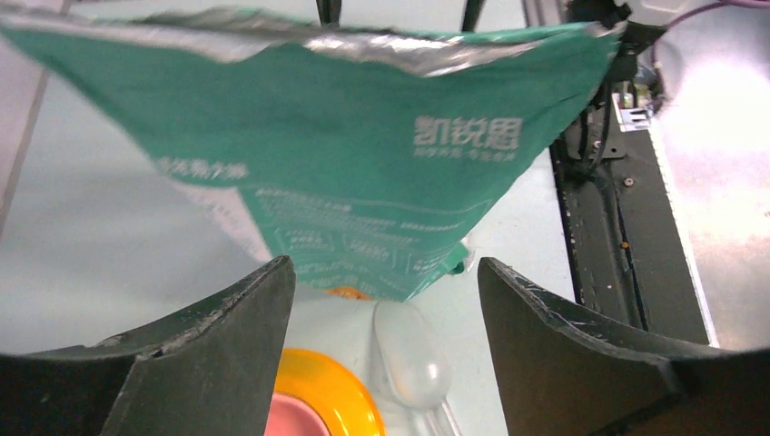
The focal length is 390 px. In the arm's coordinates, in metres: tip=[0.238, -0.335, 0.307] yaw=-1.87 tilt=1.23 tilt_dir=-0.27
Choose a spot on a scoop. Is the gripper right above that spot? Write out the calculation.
Scoop: pixel (413, 354)
Going straight down, the gripper lands at: (408, 326)
Offset right in the picture ≈ 0.005 m
Offset up in the picture ≈ -0.029 m
Picture right, in the arm's axes = (cos(yaw), sin(yaw)) = (cos(-1.87), sin(-1.87)) = (-0.295, -0.956)
Picture up, in the arm's axes = (-sin(yaw), cos(yaw)) = (0.956, -0.295)
Move = offset right × picture right + offset up × picture up = 0.005 × (-0.295, -0.956) + (-0.029) × (0.956, -0.295) = (-0.029, 0.004) m
Target = tip + move = (0.238, -0.335) + (-0.029, 0.004) = (0.209, -0.331) m
Length of the move = √((-0.029)² + 0.004²) = 0.029 m
Lined up (within 0.02 m)? 0.029 ≥ 0.02, so no
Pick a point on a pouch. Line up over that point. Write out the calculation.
Pouch: pixel (363, 154)
Going straight down, the gripper lands at: (408, 326)
Offset right in the picture ≈ -0.007 m
Offset up in the picture ≈ 0.048 m
Picture right, in the arm's axes = (cos(yaw), sin(yaw)) = (cos(-1.87), sin(-1.87)) = (-0.295, -0.956)
Picture up, in the arm's axes = (-sin(yaw), cos(yaw)) = (0.956, -0.295)
Move = offset right × picture right + offset up × picture up = -0.007 × (-0.295, -0.956) + 0.048 × (0.956, -0.295) = (0.048, -0.007) m
Target = tip + move = (0.238, -0.335) + (0.048, -0.007) = (0.286, -0.342) m
Length of the move = √(0.048² + (-0.007)²) = 0.049 m
Already lined up (within 0.02 m)? 0.049 ≥ 0.02, so no
